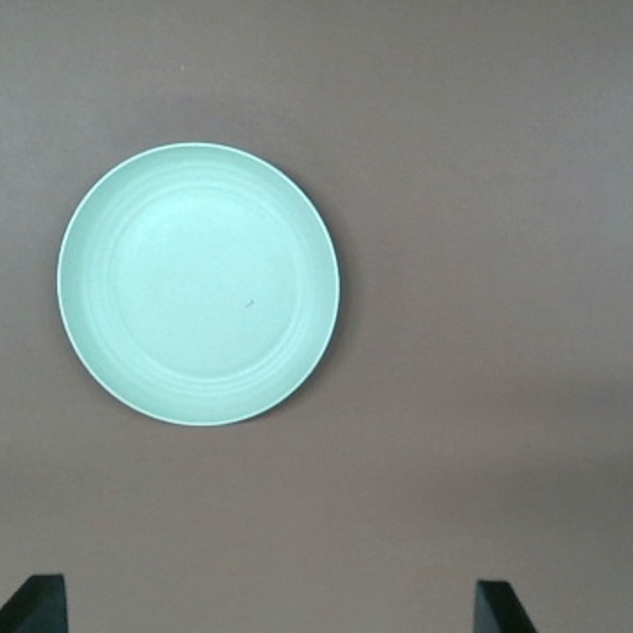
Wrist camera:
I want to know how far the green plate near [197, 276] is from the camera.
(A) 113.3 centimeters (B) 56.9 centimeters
(B)
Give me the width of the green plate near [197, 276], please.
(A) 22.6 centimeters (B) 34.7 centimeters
(A)
